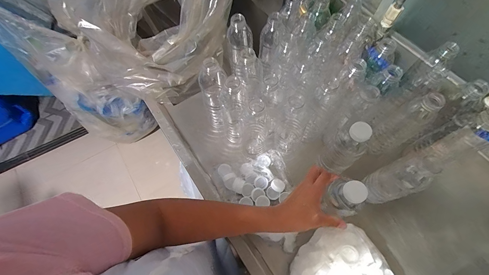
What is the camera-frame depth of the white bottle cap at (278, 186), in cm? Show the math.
Edges: (271, 181), (284, 189)
Physical span parallel to the image plane ~ 3.4 cm
Apparent span = sqrt((284 - 271)**2 + (189 - 181)**2) = 15 px
Focal length ~ 230 px
Distance from the camera = focal length * physical span / apparent span = 230 * 3.4 / 15 = 52.1 cm
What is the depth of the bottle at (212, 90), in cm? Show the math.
Edges: (216, 59), (212, 131)
Physical span parallel to the image plane ~ 16.1 cm
Apparent span = sqrt((216 - 212)**2 + (131 - 59)**2) = 72 px
Distance from the camera = focal length * physical span / apparent span = 230 * 16.1 / 72 = 51.4 cm
